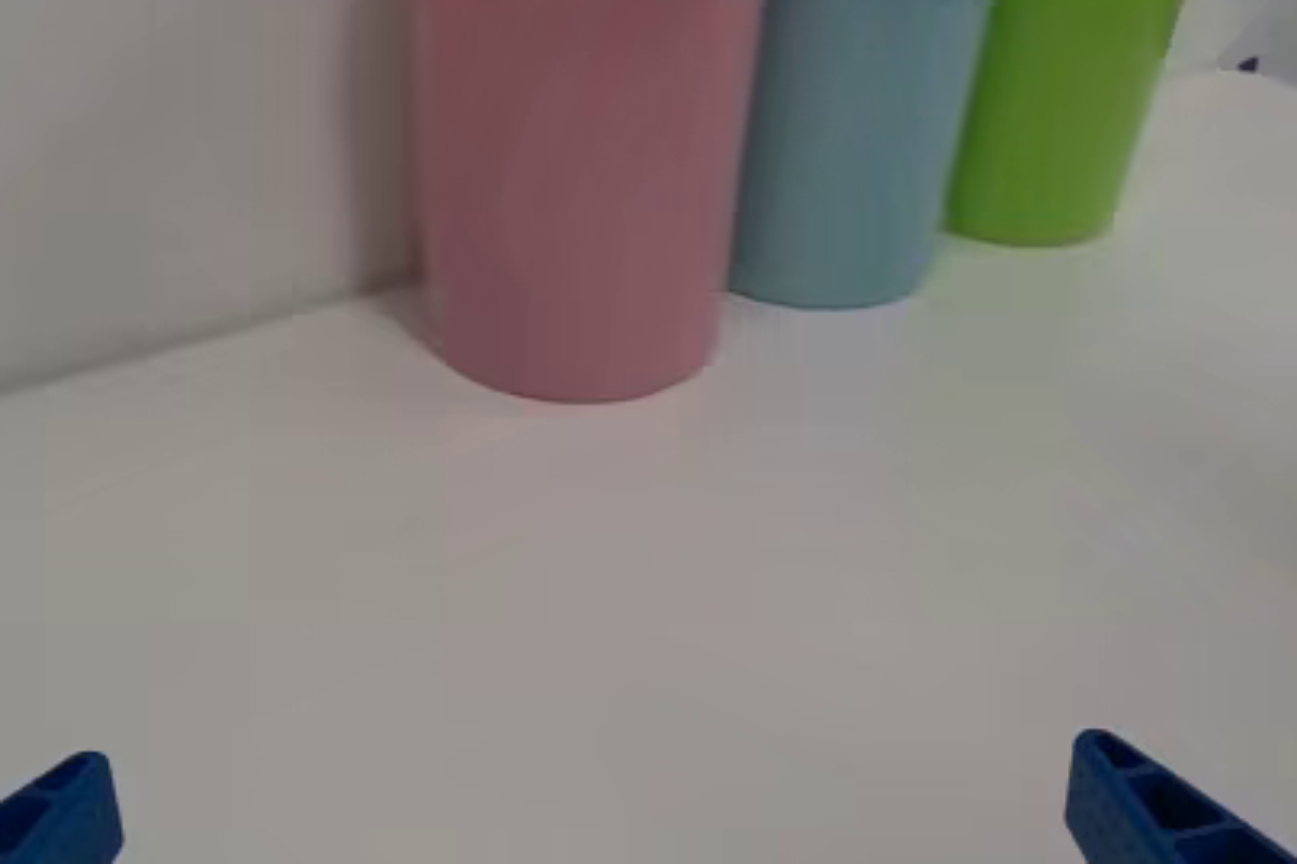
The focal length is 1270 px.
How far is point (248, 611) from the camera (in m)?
0.47
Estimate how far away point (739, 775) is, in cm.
40.4
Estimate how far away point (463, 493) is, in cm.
53.3
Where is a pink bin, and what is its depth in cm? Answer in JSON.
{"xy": [585, 65], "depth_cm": 50.1}
